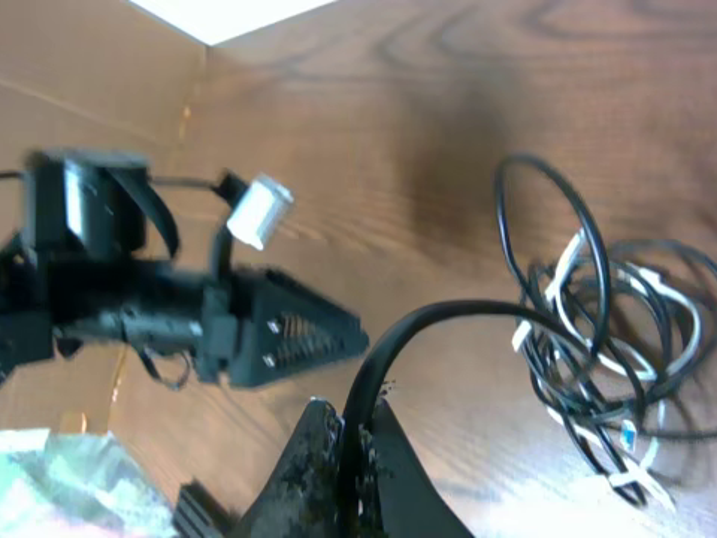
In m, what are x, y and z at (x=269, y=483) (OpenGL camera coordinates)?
(-0.012, -0.029, -0.065)

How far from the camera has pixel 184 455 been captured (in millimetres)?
747

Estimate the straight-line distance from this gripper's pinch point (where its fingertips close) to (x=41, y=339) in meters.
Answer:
0.250

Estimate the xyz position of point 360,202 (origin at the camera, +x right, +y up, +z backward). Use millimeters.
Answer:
(2, 79, -580)

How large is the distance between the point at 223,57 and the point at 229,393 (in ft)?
2.060

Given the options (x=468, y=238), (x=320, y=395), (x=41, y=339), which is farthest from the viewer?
(x=320, y=395)

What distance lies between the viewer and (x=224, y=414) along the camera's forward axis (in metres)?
0.690

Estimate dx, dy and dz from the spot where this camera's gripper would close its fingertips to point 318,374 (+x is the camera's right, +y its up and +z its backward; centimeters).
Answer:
(-4.4, -9.0, -48.0)

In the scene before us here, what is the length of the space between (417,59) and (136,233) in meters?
0.398

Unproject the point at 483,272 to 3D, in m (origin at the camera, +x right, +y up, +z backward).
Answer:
(0.114, -0.003, -0.451)

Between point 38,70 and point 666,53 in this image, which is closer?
point 666,53

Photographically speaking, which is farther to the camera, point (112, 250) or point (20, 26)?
point (20, 26)

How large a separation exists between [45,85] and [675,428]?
972 mm

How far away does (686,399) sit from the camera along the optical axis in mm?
329

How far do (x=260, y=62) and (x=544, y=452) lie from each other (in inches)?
28.52

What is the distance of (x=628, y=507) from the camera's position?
1.116ft

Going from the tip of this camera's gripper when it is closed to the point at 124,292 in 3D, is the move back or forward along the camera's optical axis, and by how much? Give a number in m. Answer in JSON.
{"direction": "forward", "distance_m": 0.207}

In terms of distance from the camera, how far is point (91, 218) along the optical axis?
0.924 ft

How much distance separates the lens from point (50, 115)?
80.9 centimetres

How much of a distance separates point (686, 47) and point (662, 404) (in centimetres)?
26.5

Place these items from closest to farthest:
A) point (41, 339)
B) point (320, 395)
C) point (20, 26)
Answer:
point (41, 339) < point (320, 395) < point (20, 26)

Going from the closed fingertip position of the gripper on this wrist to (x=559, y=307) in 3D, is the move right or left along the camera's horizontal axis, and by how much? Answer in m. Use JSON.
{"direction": "right", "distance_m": 0.155}

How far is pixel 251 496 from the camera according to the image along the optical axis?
0.617 metres

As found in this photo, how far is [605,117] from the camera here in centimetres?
40.1

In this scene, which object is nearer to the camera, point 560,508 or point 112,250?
point 112,250

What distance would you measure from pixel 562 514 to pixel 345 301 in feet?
0.979

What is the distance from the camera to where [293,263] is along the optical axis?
2.115 feet
